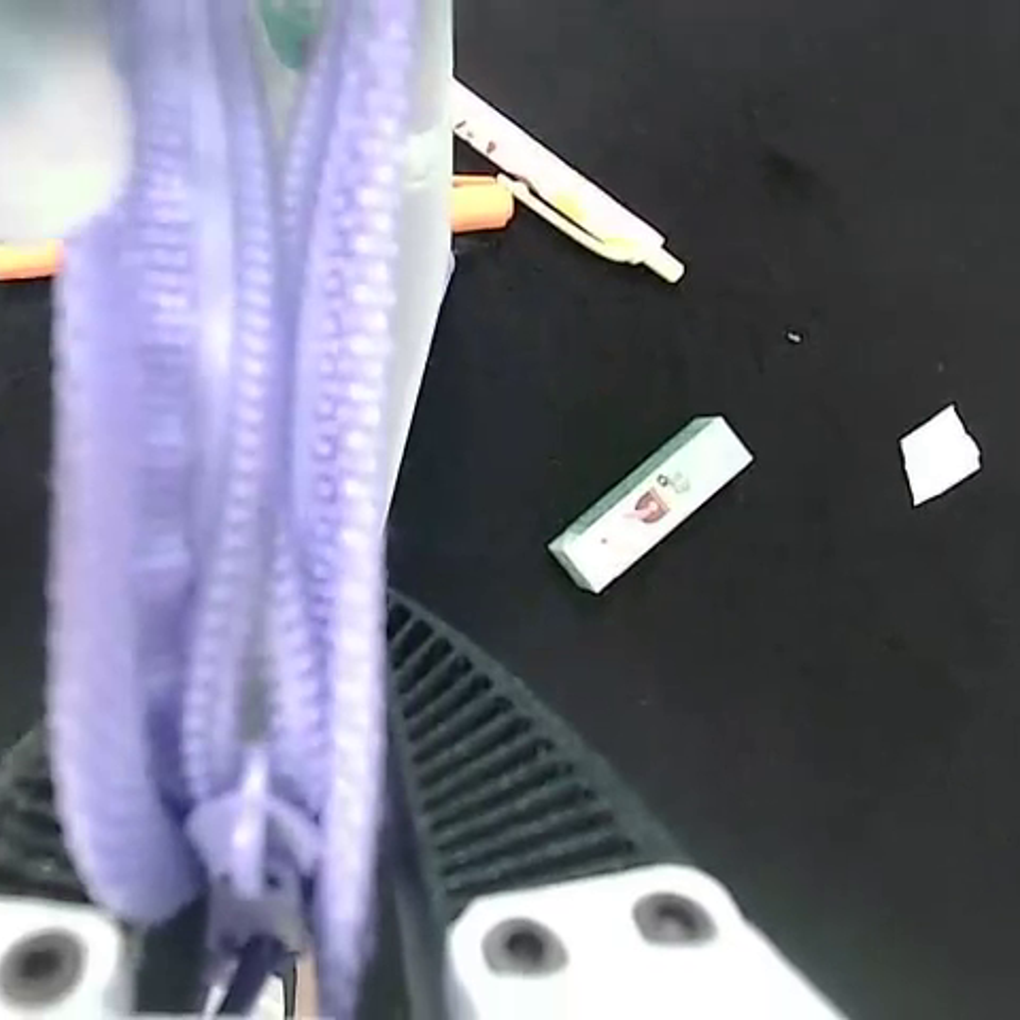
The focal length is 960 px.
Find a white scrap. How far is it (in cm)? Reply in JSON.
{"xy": [940, 451], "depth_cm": 29.5}
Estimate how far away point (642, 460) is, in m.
0.286
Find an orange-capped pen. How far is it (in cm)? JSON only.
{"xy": [470, 207], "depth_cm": 27.5}
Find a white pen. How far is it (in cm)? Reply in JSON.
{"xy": [562, 192], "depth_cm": 27.5}
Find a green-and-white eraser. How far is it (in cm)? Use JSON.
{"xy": [653, 504], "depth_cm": 27.7}
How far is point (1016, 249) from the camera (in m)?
0.297
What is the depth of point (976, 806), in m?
0.299
